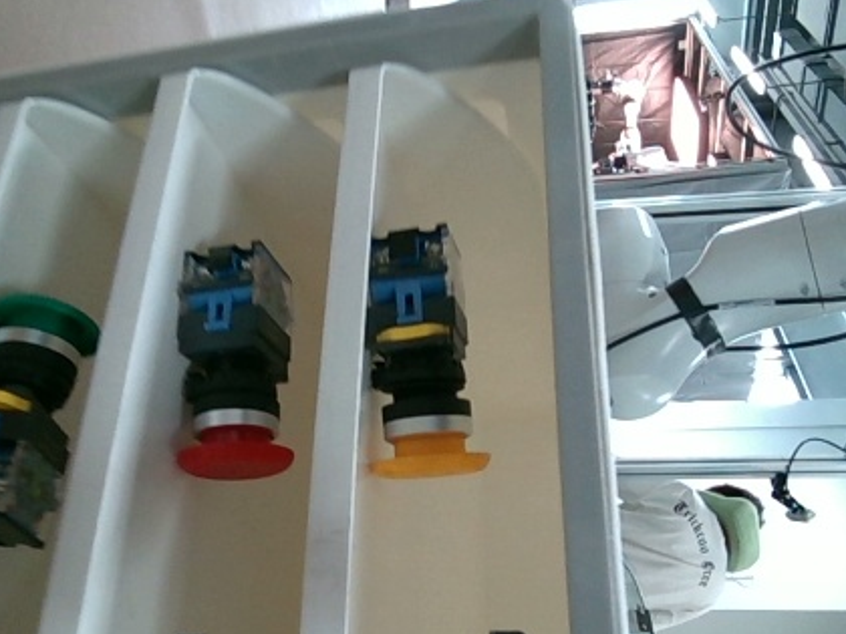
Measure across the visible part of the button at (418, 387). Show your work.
True size ≈ 7.7 cm
Opposite edges: (396, 230), (431, 475)
Size in the image = sqrt((431 - 396)^2 + (475 - 230)^2) = 247 px
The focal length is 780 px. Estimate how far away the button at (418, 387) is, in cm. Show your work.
Distance = focal length * true size / size in the image = 780 * 7.7 / 247 = 24.3 cm
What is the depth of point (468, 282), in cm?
28.1
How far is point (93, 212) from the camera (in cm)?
31.4
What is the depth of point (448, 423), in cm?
23.0
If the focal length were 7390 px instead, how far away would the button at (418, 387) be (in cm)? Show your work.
Distance = focal length * true size / size in the image = 7390 * 7.7 / 247 = 230.4 cm
